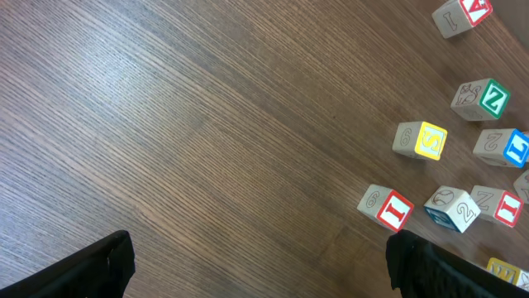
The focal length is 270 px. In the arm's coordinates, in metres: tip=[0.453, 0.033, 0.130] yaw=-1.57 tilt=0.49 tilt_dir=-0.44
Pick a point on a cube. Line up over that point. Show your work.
Cube: pixel (450, 207)
Going straight down, the gripper lands at: (228, 186)
Error right in the picture ≈ 0.207 m
Error up in the picture ≈ -0.022 m
Picture right, in the arm's axes = (cos(yaw), sin(yaw)) = (cos(-1.57), sin(-1.57)) = (0.001, -1.000)
Picture up, in the arm's axes = (-sin(yaw), cos(yaw)) = (1.000, 0.001)
Move = error right · picture right + error up · picture up = 0.207 · (0.001, -1.000) + (-0.022) · (1.000, 0.001) = (-0.022, -0.207) m
New position = tip + move = (0.453, 0.033) + (-0.022, -0.207) = (0.431, -0.174) m
Distance to move = √((-0.022)² + (-0.207)²) = 0.208 m
Lined up before moving (within 0.02 m)? 0.208 ≥ 0.02, so no
